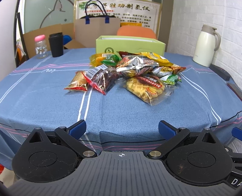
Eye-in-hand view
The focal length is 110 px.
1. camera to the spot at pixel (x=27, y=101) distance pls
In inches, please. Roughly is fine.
8 inches.
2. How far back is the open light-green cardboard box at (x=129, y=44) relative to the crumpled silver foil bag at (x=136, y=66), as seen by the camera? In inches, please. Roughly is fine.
6 inches.
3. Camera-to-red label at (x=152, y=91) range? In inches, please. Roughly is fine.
9 inches.
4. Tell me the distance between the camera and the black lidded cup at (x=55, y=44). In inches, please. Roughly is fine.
18 inches.
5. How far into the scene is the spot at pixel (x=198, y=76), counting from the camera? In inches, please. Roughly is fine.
16 inches.
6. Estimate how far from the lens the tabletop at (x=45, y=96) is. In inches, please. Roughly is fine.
9 inches.
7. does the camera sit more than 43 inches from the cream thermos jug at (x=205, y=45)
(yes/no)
No.
